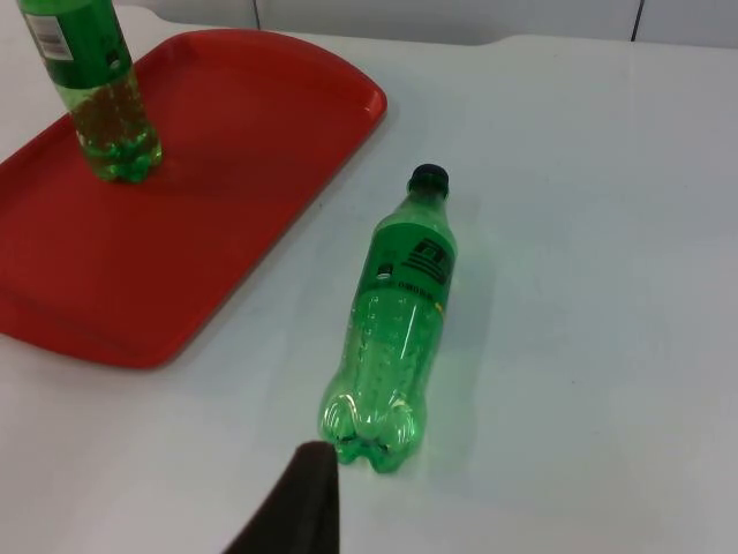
gripper opening for the green plastic bottle (centimetres): 6.0
distance from camera to the green plastic bottle (centimetres): 42.6
measured distance the black cap @ (x=430, y=178) to the green plastic bottle @ (x=394, y=319) (centimetres): 15.0
the black cap camera distance (centimetres): 53.0
